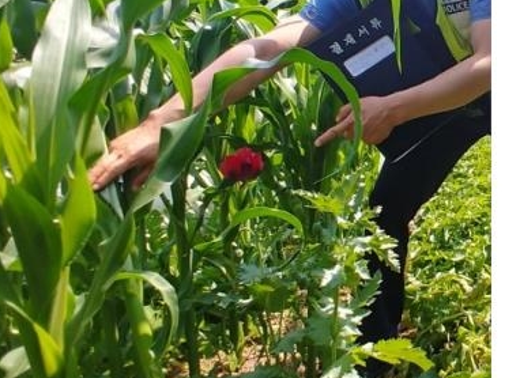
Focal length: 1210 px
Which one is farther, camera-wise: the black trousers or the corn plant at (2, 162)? the black trousers
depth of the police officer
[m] 2.75 metres
